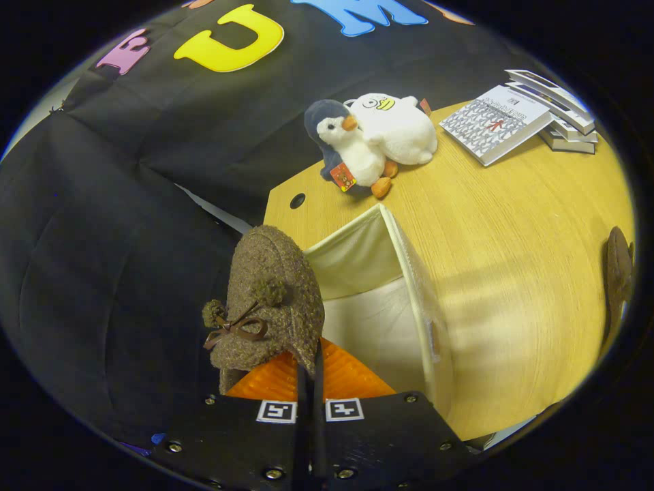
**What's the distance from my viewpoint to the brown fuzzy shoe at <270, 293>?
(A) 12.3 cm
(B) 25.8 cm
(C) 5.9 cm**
(A) 12.3 cm

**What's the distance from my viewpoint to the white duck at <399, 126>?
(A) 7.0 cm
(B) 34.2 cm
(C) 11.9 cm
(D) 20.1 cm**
(B) 34.2 cm

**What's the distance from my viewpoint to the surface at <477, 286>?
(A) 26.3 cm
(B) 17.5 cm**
(A) 26.3 cm

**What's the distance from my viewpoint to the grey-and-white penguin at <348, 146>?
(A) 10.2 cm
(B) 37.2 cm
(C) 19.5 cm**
(B) 37.2 cm

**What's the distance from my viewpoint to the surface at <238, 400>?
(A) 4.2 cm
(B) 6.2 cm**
(B) 6.2 cm

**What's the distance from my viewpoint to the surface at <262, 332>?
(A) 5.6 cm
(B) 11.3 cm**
(B) 11.3 cm

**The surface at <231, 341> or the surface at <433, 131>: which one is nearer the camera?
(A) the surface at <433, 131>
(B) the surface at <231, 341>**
(B) the surface at <231, 341>

